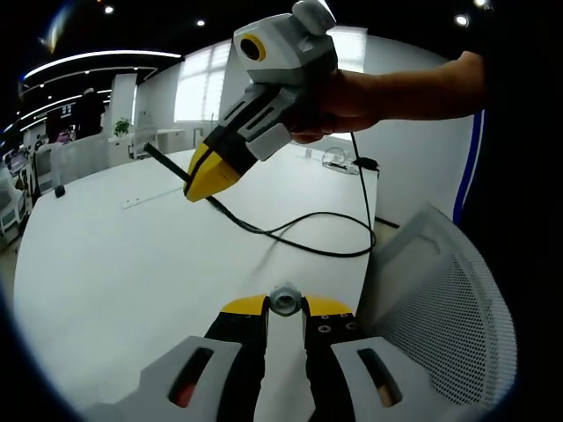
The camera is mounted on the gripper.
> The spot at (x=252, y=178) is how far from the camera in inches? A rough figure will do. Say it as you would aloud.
Twenty-nine inches
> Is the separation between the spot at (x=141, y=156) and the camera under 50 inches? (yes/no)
No
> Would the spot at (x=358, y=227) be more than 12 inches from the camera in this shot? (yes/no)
Yes
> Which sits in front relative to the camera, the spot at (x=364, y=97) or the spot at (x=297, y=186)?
The spot at (x=364, y=97)
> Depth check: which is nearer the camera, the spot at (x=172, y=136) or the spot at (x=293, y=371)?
The spot at (x=293, y=371)
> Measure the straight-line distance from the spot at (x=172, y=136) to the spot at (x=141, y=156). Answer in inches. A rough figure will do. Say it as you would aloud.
Twenty-eight inches
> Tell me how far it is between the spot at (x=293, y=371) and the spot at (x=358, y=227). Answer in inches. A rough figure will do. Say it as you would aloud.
Sixteen inches
